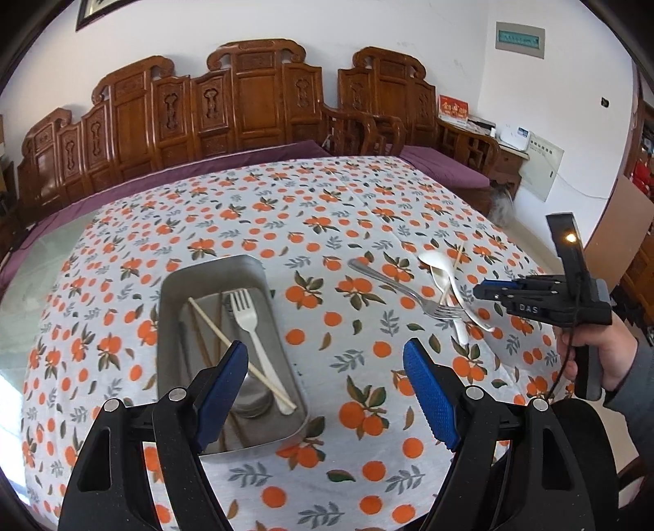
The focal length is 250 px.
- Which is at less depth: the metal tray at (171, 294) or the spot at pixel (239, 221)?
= metal tray at (171, 294)
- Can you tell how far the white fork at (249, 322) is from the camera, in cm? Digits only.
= 27.4
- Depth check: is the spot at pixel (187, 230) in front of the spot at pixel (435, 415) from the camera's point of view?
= No.
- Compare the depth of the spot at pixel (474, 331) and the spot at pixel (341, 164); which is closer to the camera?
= spot at pixel (474, 331)
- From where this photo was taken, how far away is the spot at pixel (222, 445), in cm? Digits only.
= 17.8
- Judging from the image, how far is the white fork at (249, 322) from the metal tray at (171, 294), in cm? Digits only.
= 10.3
